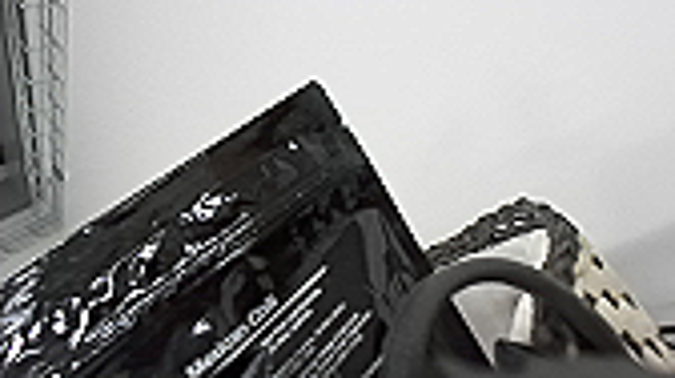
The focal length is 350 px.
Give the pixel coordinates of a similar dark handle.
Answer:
[484,271]

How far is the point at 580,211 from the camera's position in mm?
268

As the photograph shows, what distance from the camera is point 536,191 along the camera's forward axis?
27.8 cm

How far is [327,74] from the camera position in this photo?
0.339m

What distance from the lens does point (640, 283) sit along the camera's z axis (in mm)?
269

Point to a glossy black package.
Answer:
[202, 271]
